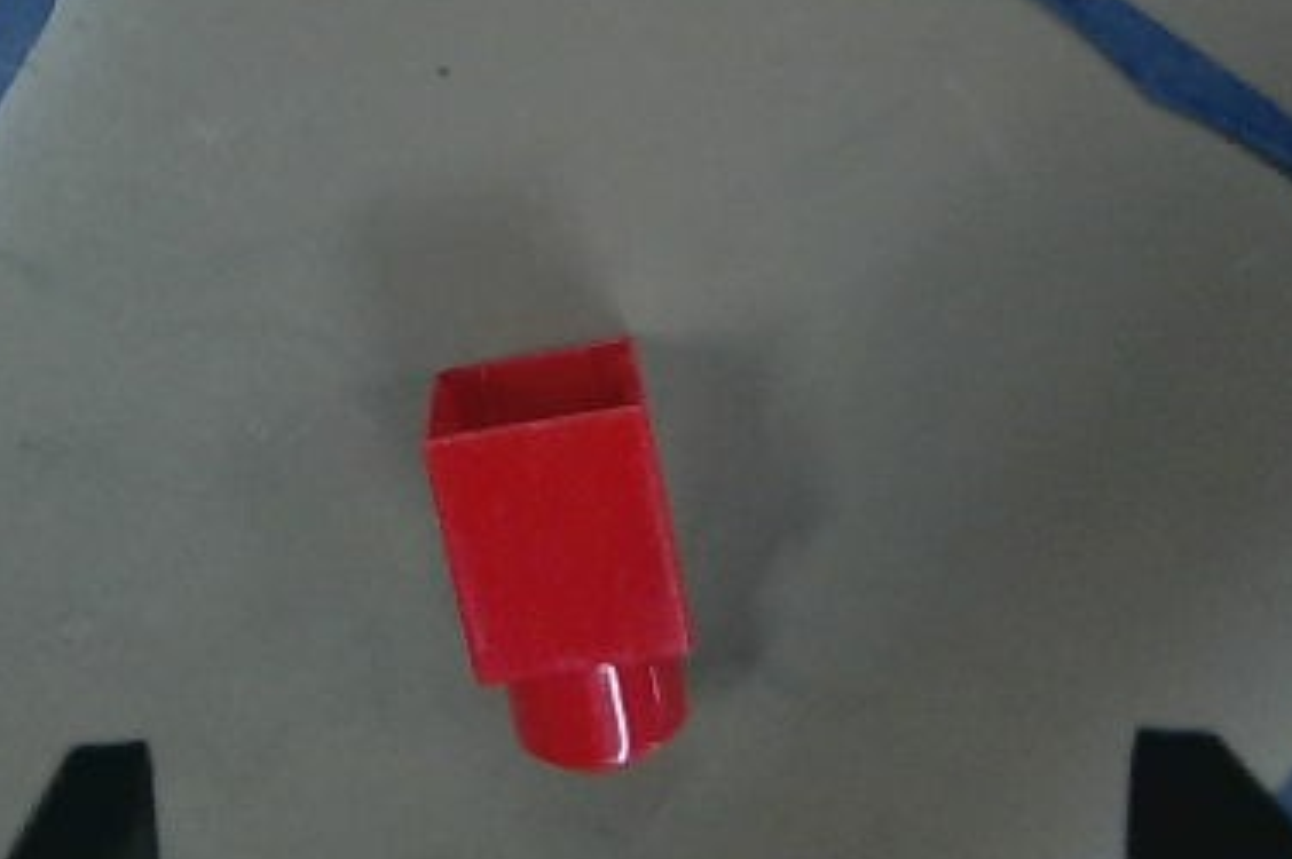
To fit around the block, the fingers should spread 3.0 cm.
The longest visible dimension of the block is 6.1 cm.
